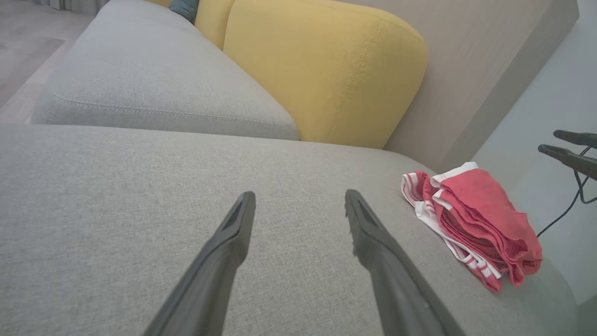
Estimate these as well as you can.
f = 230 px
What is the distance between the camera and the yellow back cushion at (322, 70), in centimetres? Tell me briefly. The camera is separated from the yellow back cushion at (322, 70) by 64.1 centimetres.
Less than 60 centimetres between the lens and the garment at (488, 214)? yep
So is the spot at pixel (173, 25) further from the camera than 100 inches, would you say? nope
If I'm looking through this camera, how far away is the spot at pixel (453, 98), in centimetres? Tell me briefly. The estimated depth of the spot at pixel (453, 98) from the camera is 65.7 centimetres.
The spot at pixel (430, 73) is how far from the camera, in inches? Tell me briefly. The estimated depth of the spot at pixel (430, 73) from the camera is 27.8 inches.
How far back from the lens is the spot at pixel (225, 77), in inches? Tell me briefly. The range from the camera to the spot at pixel (225, 77) is 27.0 inches.
